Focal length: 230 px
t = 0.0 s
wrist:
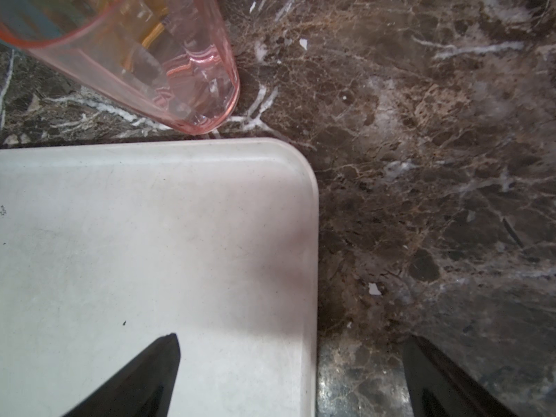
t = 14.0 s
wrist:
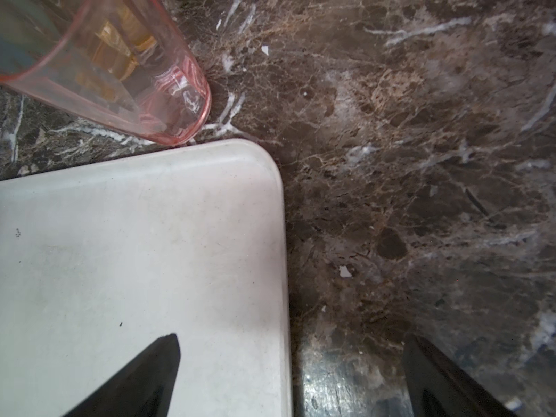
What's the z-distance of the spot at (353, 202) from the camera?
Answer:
Maybe 14.2 cm.
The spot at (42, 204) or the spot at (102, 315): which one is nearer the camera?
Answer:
The spot at (102, 315) is the nearer one.
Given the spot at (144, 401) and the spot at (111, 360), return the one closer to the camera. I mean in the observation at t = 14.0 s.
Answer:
The spot at (144, 401), by the look of it.
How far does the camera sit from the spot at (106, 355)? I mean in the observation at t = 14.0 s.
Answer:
Approximately 17.5 cm.
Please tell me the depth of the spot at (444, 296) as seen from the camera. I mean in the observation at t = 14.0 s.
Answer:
12.1 cm from the camera.
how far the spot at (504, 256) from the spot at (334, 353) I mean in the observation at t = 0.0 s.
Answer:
Somewhere around 10.6 cm.
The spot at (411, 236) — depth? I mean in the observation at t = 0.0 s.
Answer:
The depth is 13.3 cm.
